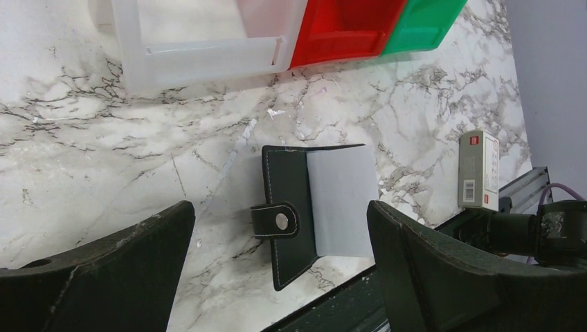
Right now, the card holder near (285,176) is 84 mm from the gripper tips.
